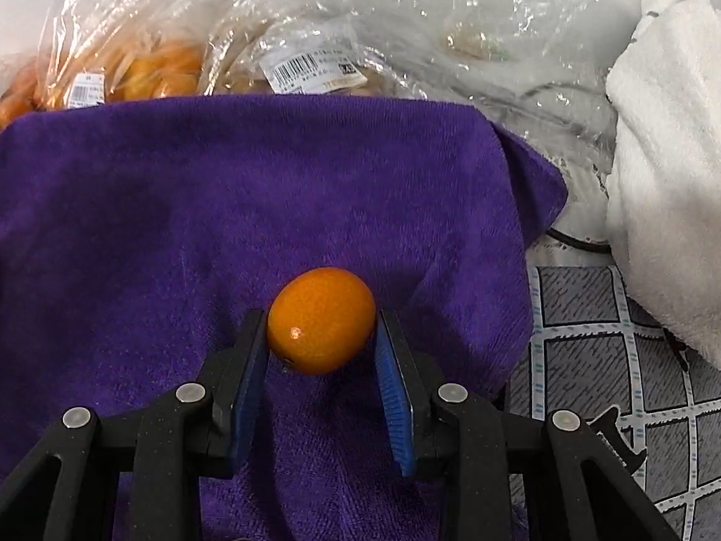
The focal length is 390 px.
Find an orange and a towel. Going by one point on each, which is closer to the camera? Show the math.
Orange: pixel (322, 317), depth ≈ 10.7 cm
Towel: pixel (143, 224), depth ≈ 18.2 cm
Depths: 10.7 < 18.2
Answer: orange
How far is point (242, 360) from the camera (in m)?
0.09
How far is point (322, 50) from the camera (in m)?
0.20
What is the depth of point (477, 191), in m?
0.14
